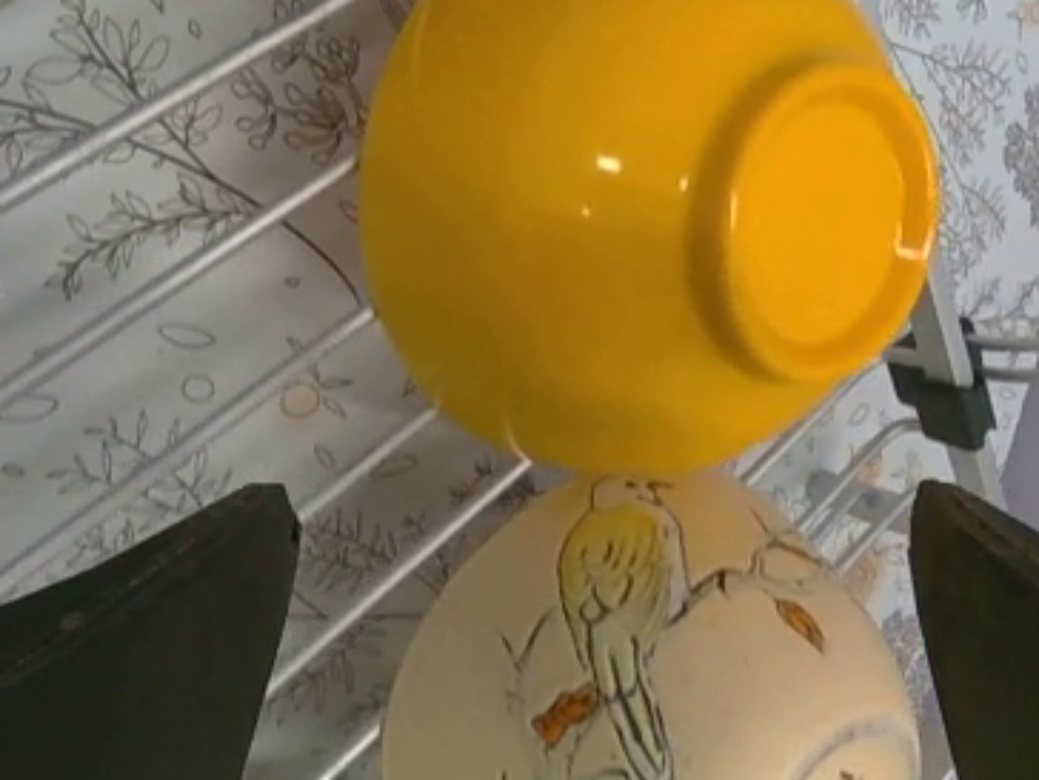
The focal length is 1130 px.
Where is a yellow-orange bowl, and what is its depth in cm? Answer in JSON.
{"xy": [649, 164], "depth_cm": 16.6}
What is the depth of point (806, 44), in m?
0.18
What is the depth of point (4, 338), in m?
0.20
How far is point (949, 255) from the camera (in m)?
0.38
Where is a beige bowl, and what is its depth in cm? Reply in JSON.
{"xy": [649, 758], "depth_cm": 19.3}
